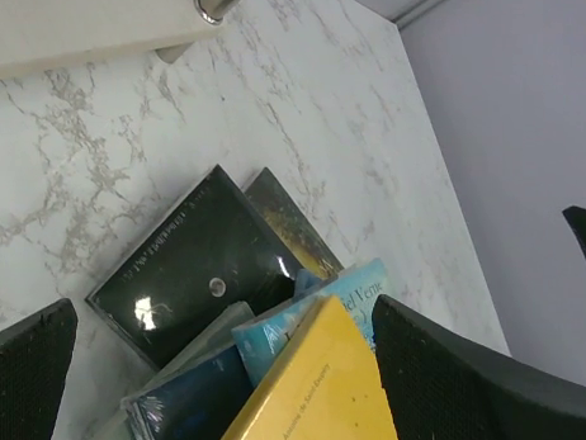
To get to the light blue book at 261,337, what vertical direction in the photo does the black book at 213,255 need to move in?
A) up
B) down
B
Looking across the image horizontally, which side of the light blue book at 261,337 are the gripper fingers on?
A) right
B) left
B
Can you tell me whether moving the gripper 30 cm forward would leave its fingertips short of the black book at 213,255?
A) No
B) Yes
A
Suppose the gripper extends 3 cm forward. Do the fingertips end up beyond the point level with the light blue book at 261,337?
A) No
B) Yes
A
